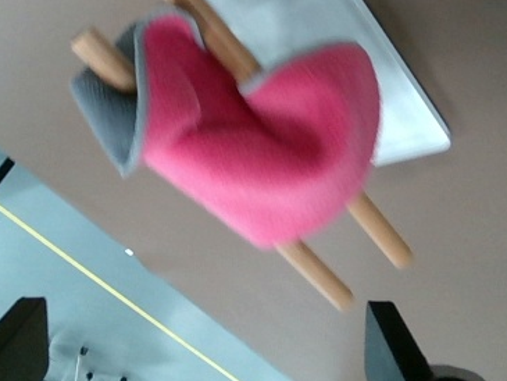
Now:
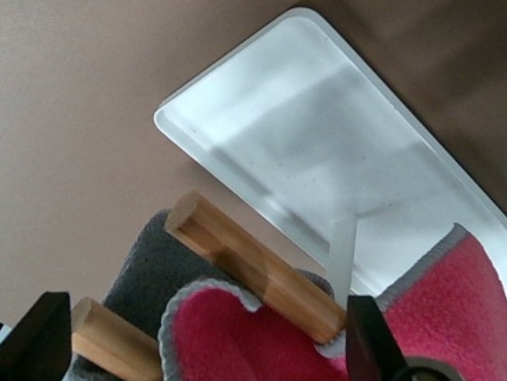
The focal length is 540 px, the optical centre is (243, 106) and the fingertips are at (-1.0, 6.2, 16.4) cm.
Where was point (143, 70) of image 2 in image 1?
out of view
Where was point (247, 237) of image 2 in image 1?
out of view
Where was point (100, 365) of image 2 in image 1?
[95, 69]
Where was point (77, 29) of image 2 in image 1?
out of view
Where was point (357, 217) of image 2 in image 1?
[292, 51]
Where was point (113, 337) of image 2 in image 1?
[105, 50]
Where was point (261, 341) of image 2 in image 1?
[202, 70]
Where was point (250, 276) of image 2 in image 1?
[198, 19]
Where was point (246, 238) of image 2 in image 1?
out of view
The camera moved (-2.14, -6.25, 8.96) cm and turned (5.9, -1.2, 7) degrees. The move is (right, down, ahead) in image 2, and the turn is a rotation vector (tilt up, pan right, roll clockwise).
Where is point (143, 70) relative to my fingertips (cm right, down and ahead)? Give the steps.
Same point in image 1: out of view, so can't triangulate
Depth ≈ 25.9 cm
Right of the camera = (x - centre x) × depth / focal length = (143 - 243) × 25.9 / 540 = -4.8 cm
Down from the camera = (y - centre y) × depth / focal length = (70 - 106) × 25.9 / 540 = -1.7 cm
From the fingertips = (right, down, depth) - fingertips = (-4.8, -1.7, 25.9) - (-1.0, 6.2, 16.4) = (-3.8, -7.9, 9.5) cm
Would closing now pinch that exact spot? no
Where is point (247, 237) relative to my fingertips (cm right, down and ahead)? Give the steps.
Same point in image 1: out of view, so can't triangulate
Depth ≈ 16.9 cm
Right of the camera = (x - centre x) × depth / focal length = (247 - 243) × 16.9 / 540 = 0.1 cm
Down from the camera = (y - centre y) × depth / focal length = (237 - 106) × 16.9 / 540 = 4.1 cm
From the fingertips = (right, down, depth) - fingertips = (0.1, 4.1, 16.9) - (-1.0, 6.2, 16.4) = (1.1, -2.1, 0.5) cm
Would closing now pinch that exact spot? no
